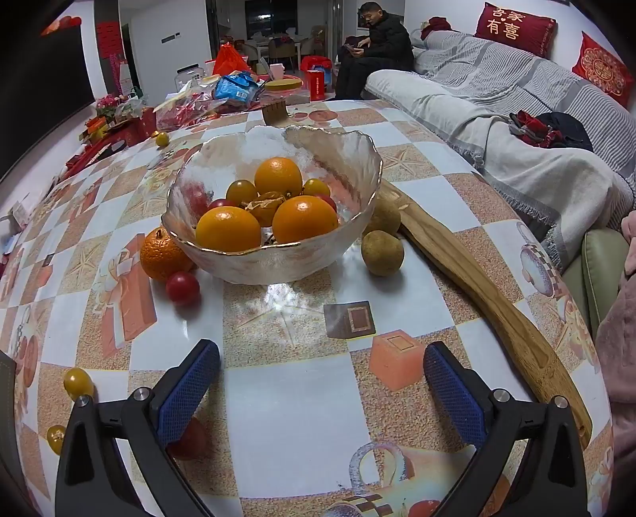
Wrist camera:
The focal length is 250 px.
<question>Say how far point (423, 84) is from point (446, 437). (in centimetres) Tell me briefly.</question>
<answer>153.3 cm</answer>
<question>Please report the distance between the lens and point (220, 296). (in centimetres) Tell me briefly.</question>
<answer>About 13.2 cm from the camera.</answer>
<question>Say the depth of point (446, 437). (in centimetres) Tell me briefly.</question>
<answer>8.5 cm, roughly.</answer>
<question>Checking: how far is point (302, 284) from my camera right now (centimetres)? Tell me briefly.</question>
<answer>Around 13.8 cm.</answer>
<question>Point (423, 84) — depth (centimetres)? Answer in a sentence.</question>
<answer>It's about 98.9 cm away.</answer>
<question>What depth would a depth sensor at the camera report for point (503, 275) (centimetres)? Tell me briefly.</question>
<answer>Depth: 13.3 cm.</answer>
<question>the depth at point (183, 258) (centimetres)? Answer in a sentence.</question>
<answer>It's roughly 12.7 cm from the lens.</answer>
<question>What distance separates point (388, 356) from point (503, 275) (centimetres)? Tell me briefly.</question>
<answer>Approximately 10.1 cm.</answer>
